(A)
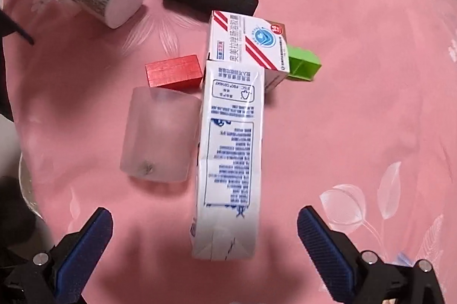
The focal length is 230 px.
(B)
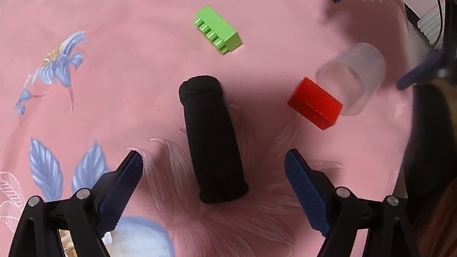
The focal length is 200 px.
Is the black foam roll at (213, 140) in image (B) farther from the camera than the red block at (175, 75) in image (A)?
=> Nope
